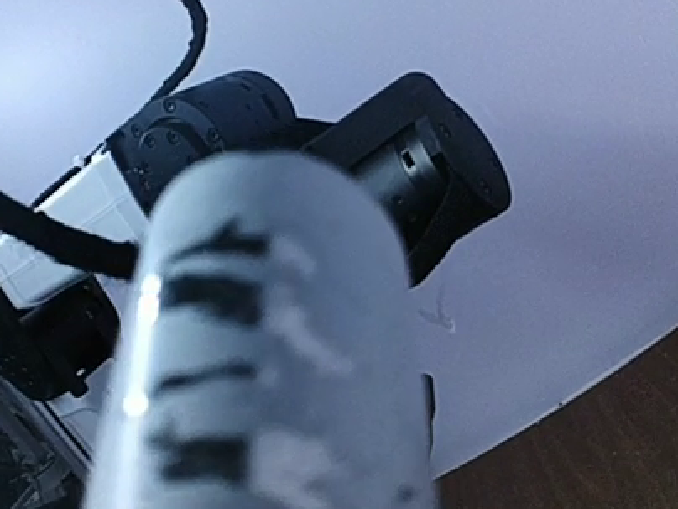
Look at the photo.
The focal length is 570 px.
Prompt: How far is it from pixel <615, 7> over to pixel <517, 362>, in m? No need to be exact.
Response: 0.42 metres

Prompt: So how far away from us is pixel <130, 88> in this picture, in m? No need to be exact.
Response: 0.58 metres

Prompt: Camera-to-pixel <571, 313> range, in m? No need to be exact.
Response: 0.62 metres

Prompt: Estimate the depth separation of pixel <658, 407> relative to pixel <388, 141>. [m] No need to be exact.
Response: 0.27 metres

